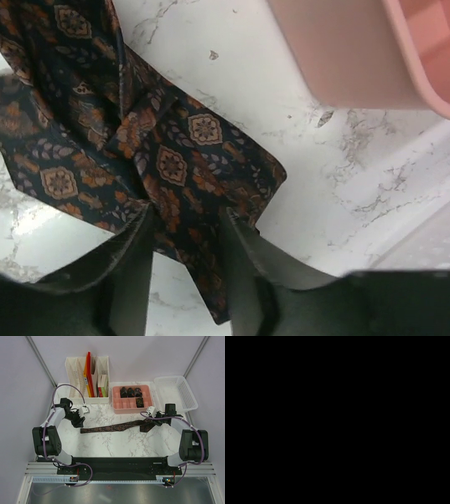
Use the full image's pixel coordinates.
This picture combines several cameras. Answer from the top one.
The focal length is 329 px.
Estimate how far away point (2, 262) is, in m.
0.173
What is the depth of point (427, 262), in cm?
23.7
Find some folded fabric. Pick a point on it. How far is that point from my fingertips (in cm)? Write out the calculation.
Where the fingertips would meet: at (187, 218), depth ≈ 14.9 cm
Folded fabric: at (168, 164), depth ≈ 16.8 cm
Ahead = object depth - fingertip depth = 16.8 - 14.9 = 1.9 cm
Right of the fingertips ≈ -0.9 cm
Down from the fingertips ≈ -2.5 cm
Total distance = √(ahead² + right² + down²) = √(1.9² + (-0.9)² + (-2.5)²) = 3.3 cm
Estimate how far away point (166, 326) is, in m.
0.199
